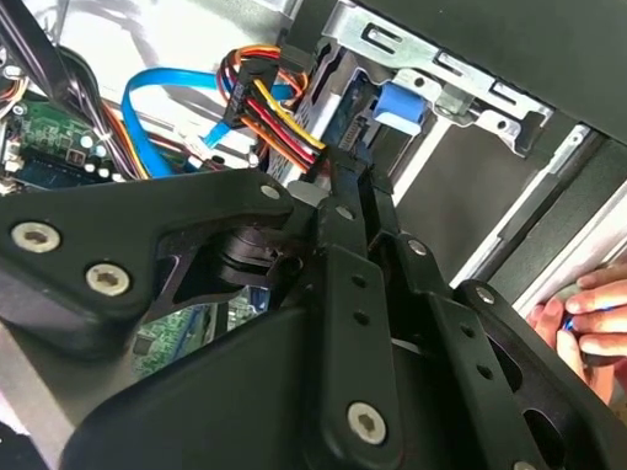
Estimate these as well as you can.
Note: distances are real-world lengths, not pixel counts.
<question>What distance separates the spot at pixel (x=7, y=94) from the spot at pixel (x=4, y=334)? Answer in a sentence.</question>
<answer>The real-world distance between the spot at pixel (x=7, y=94) and the spot at pixel (x=4, y=334) is approximately 261 mm.</answer>
<question>How far do you reckon the spot at pixel (x=423, y=396) is from the spot at pixel (x=146, y=249)? Answer in a sentence.</question>
<answer>In the real scene, the spot at pixel (x=423, y=396) and the spot at pixel (x=146, y=249) are separated by 52 mm, point to point.</answer>
<question>Looking at this photo, what's the depth of the spot at pixel (x=146, y=249)? Answer in a sentence.</question>
<answer>The distance from the camera to the spot at pixel (x=146, y=249) is 78 mm.</answer>
<question>How far from the camera would you say the spot at pixel (x=4, y=334) is? Answer in a sentence.</question>
<answer>Along the camera's viewing axis, the spot at pixel (x=4, y=334) is 67 mm out.</answer>
<question>Give the range difference of the spot at pixel (x=507, y=211) relative to the spot at pixel (x=423, y=396). Answer in a sentence.</question>
<answer>Along the optical axis, the spot at pixel (x=507, y=211) is offset behind the spot at pixel (x=423, y=396) by 102 mm.</answer>
<question>Would you say the spot at pixel (x=328, y=374) or the spot at pixel (x=283, y=81) is farther from the camera? Answer in a sentence.</question>
<answer>Comparing the spot at pixel (x=283, y=81) and the spot at pixel (x=328, y=374), the more distant object is the spot at pixel (x=283, y=81).</answer>
<question>From where this photo was taken, how far away is the spot at pixel (x=7, y=94)? Answer in a sentence.</question>
<answer>The spot at pixel (x=7, y=94) has a depth from the camera of 272 mm.</answer>
